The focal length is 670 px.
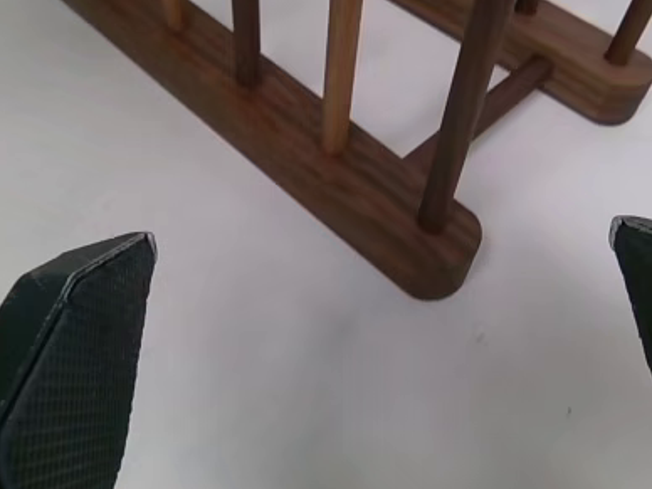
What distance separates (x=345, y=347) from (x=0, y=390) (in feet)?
0.382

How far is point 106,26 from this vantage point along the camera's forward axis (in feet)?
0.769

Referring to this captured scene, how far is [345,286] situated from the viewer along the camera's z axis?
0.182 metres

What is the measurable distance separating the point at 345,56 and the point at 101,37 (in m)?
0.122

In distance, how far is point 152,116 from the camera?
0.715ft

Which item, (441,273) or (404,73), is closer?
(441,273)

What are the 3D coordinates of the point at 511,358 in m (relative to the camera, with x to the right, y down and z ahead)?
(0.047, 0.029, 0.171)

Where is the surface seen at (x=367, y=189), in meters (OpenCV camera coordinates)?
(0.011, -0.016, 0.185)

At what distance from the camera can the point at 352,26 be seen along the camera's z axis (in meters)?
0.156

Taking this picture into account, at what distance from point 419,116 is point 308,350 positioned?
0.094 m

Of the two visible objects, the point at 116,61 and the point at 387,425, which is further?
the point at 116,61

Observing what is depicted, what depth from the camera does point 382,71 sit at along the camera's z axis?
0.778 feet

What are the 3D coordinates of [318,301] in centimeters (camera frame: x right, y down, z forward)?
(-0.2, 1.5, 18.0)

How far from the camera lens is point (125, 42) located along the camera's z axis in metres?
0.231

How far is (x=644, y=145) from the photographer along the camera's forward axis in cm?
22.1

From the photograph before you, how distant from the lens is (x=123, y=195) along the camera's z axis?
19.8 cm

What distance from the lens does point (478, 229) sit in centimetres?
18.1

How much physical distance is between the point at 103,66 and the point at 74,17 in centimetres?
3.3

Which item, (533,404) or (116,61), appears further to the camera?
(116,61)

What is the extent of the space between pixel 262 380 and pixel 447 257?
0.056 meters

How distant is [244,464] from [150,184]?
0.090 m
